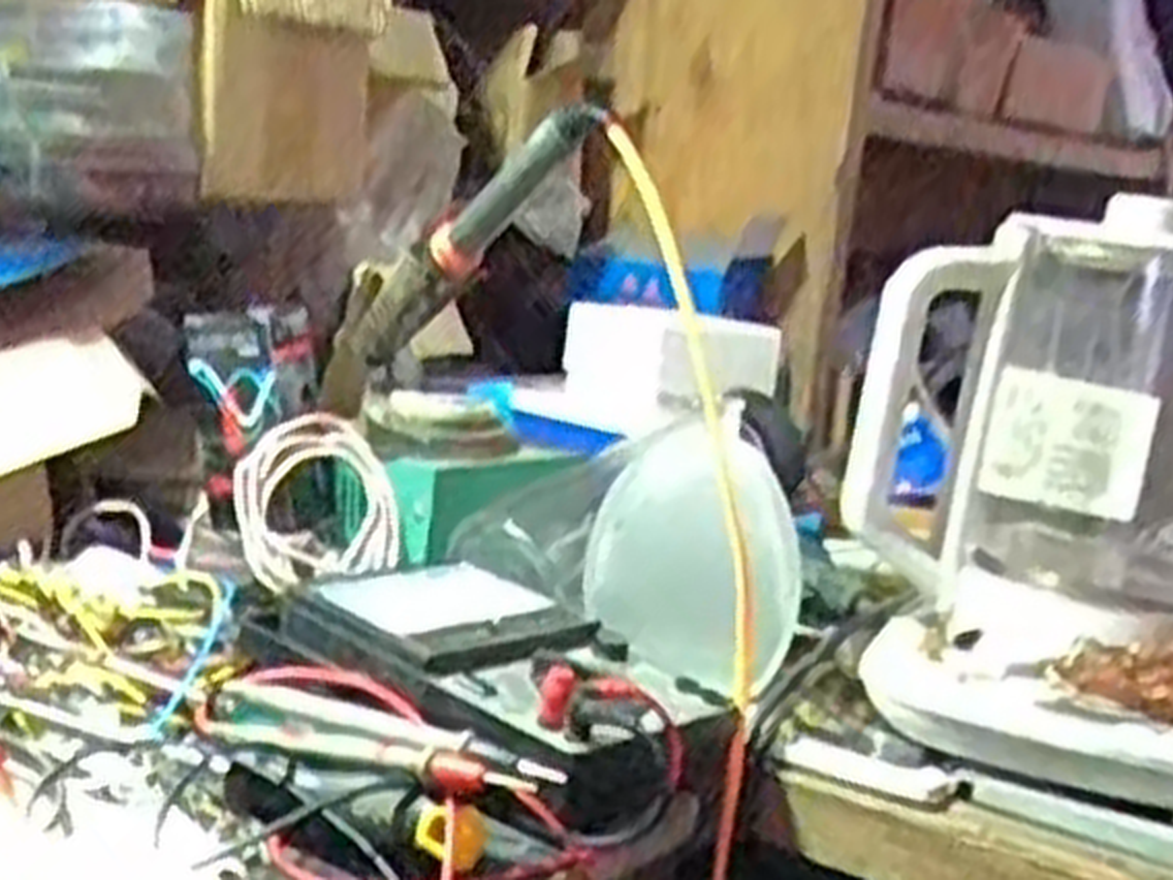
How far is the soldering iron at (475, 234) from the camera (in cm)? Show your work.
Opposite edges: (598, 106), (353, 352)
Real size parallel to the image plane ~ 16.9 cm
Size in the image = sqrt((598 - 353)**2 + (352 - 106)**2) = 347 px
Focal length ~ 1600 px
Distance = focal length * real size / size in the image = 1600 * 16.9 / 347 = 77.9 cm
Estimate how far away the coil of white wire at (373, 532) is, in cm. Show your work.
Opposite edges: (296, 417), (332, 576)
Real size parallel to the image plane ~ 8.3 cm
Size in the image = sqrt((332 - 296)**2 + (576 - 417)**2) = 163 px
Distance = focal length * real size / size in the image = 1600 * 8.3 / 163 = 81.5 cm
